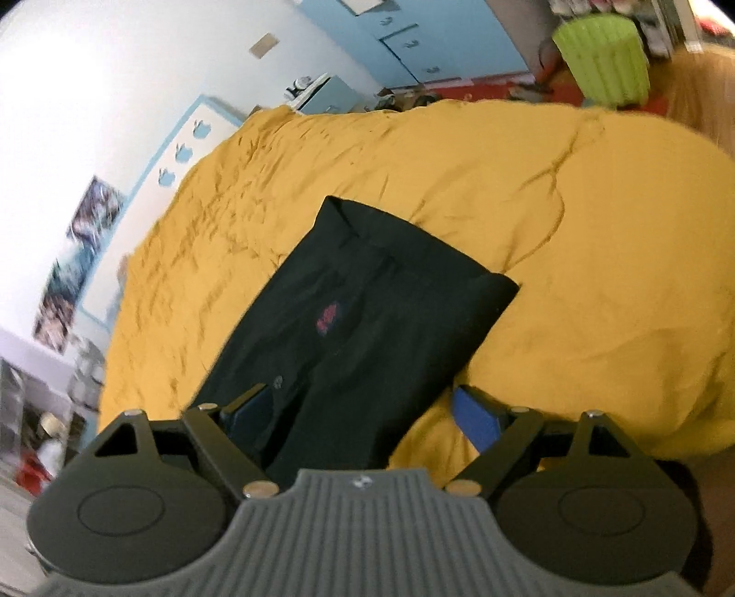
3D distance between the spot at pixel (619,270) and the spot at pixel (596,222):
3.3 cm
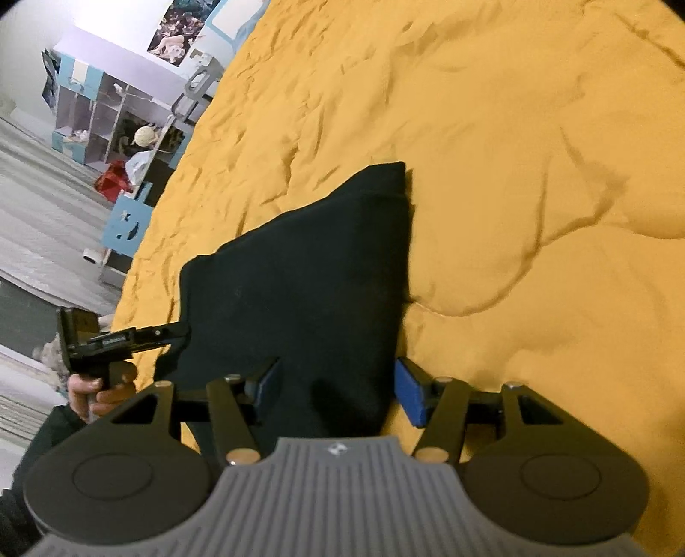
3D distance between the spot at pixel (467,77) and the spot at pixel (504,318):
16.9 cm
